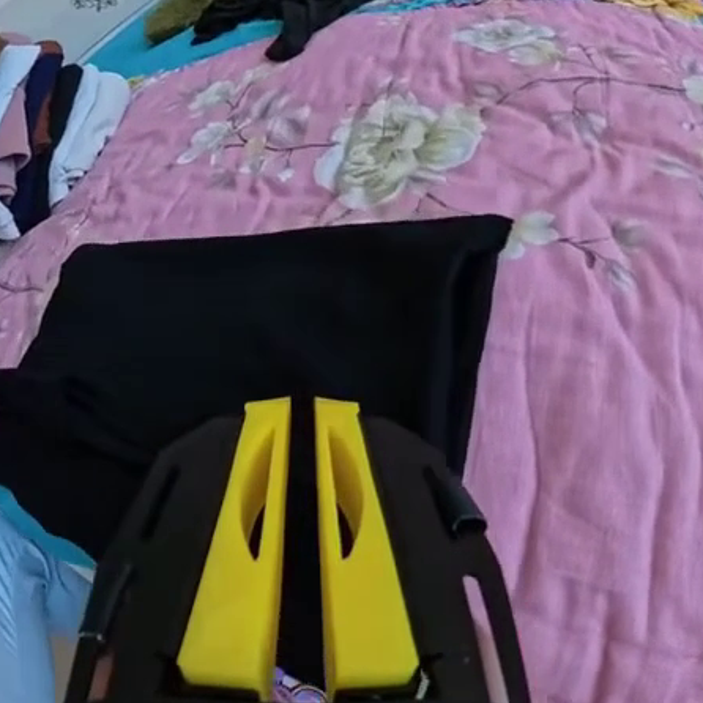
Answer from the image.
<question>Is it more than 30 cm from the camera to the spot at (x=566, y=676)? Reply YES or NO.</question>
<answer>NO</answer>
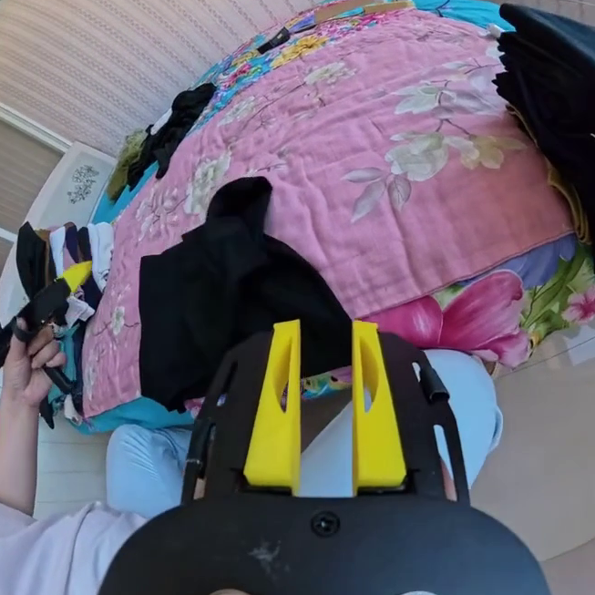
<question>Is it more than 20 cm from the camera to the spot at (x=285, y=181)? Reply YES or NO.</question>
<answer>YES</answer>
